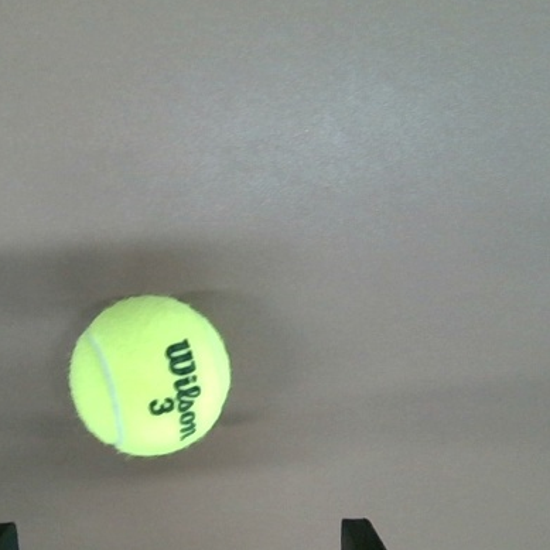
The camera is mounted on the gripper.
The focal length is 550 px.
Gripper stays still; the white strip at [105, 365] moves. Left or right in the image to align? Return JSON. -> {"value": "right"}
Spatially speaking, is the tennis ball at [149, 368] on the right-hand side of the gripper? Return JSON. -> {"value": false}
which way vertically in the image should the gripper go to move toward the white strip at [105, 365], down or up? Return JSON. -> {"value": "up"}
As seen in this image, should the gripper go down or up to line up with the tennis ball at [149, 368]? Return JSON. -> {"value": "up"}
